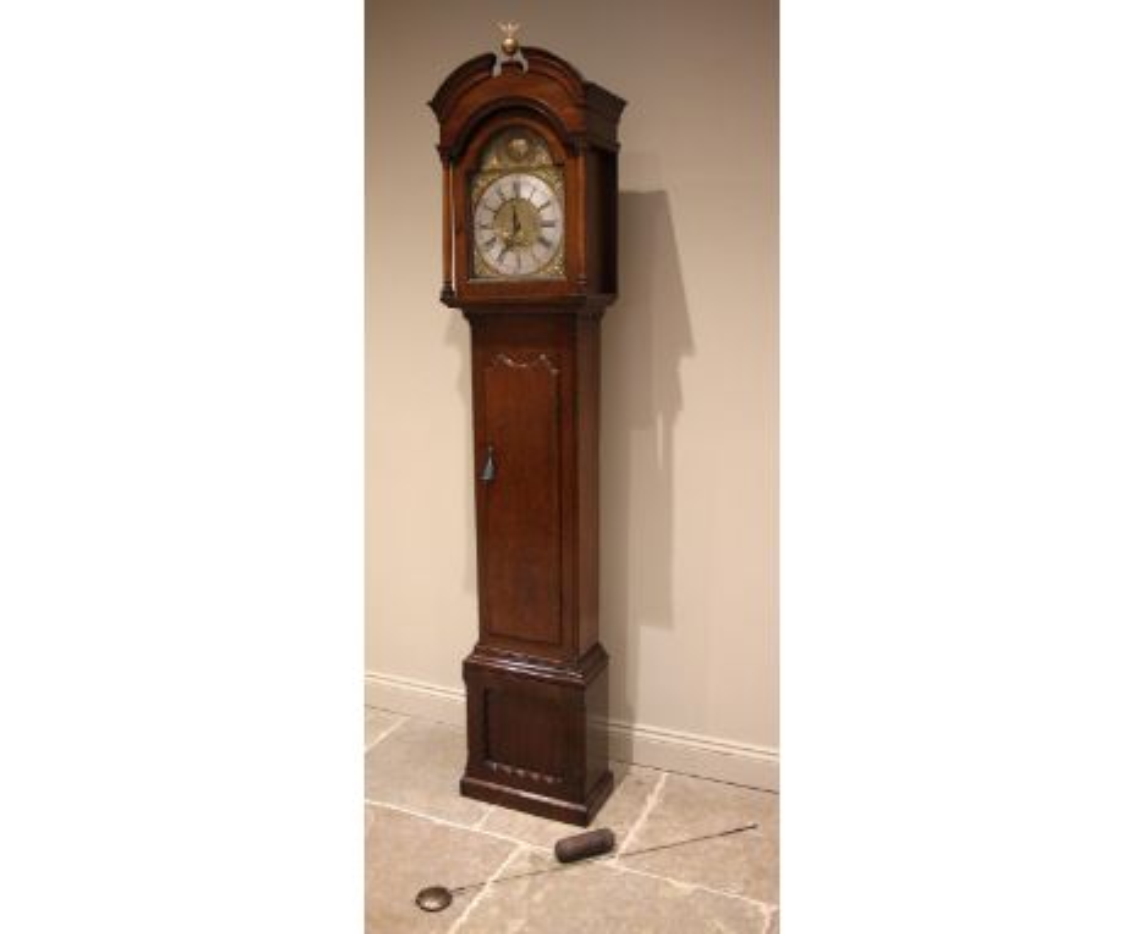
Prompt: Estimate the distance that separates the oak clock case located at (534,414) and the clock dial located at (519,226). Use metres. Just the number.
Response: 0.51

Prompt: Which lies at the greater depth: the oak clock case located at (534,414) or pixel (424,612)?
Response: pixel (424,612)

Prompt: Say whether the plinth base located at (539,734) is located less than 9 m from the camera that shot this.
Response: Yes.

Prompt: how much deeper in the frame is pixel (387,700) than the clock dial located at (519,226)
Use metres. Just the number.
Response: 0.89

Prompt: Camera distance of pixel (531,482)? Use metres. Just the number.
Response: 4.08

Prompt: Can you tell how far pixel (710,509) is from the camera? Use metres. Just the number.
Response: 4.24

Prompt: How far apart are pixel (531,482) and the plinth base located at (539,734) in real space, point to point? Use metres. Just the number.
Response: 0.72

